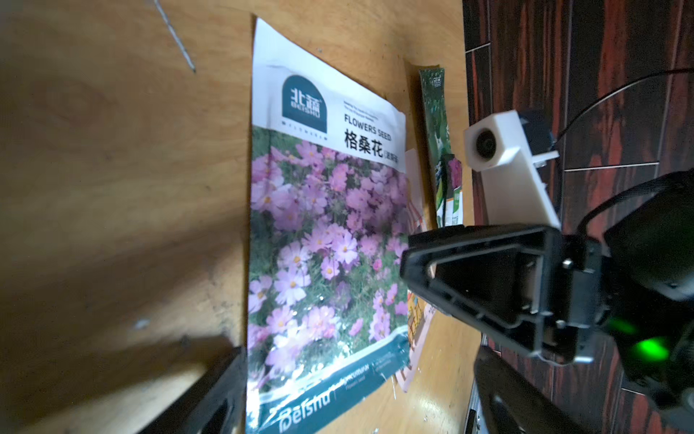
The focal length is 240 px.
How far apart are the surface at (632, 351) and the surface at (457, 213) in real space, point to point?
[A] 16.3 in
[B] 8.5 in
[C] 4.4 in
B
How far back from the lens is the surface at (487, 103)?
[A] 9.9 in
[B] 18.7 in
B
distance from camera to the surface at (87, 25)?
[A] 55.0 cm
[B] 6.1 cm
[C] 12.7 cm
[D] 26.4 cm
B
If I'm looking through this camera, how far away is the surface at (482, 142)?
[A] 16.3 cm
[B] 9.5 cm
A
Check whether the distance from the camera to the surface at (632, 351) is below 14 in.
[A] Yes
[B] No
A
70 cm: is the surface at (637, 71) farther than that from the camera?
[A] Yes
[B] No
B
